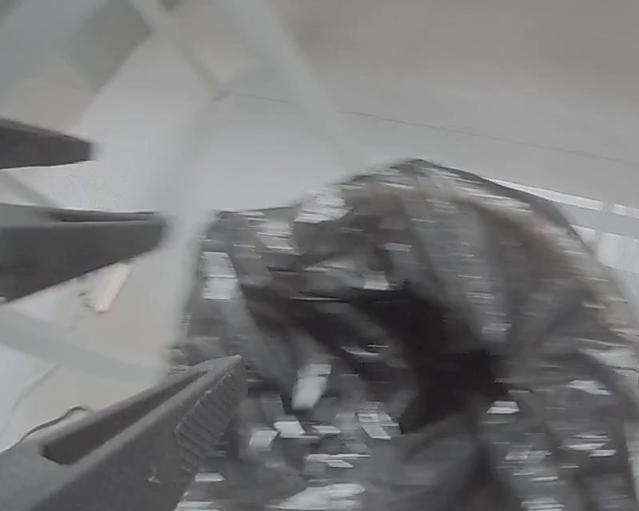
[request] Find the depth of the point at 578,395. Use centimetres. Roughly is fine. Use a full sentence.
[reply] The point at 578,395 appears at a camera distance of 15 centimeters.
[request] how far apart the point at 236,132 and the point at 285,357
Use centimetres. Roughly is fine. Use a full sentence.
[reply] The straight-line distance between the point at 236,132 and the point at 285,357 is 54 centimeters.
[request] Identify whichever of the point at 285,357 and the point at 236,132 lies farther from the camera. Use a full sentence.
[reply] When the point at 285,357 and the point at 236,132 are compared by camera distance, the farther is the point at 236,132.
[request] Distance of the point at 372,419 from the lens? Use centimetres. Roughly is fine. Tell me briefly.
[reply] The camera depth at the point at 372,419 is 23 centimeters.
